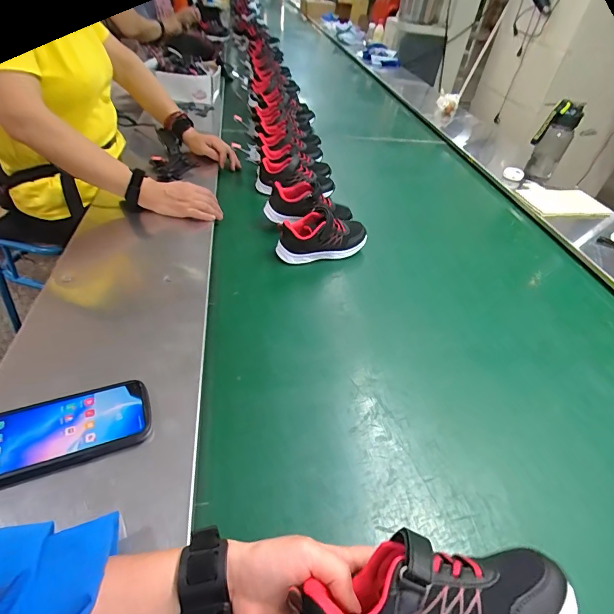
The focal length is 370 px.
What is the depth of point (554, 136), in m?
0.985
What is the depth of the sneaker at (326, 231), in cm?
72.2
